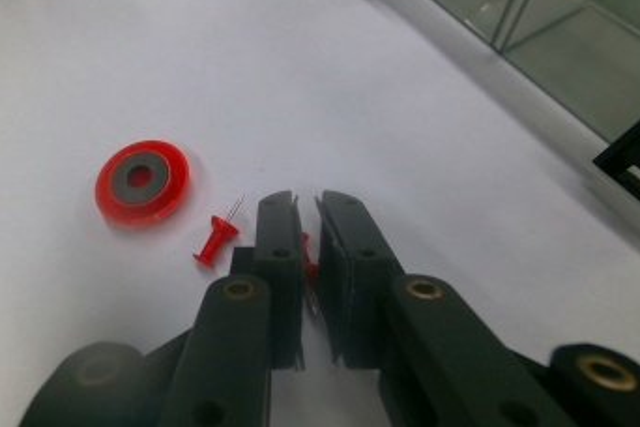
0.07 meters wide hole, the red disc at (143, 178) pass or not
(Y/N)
Y

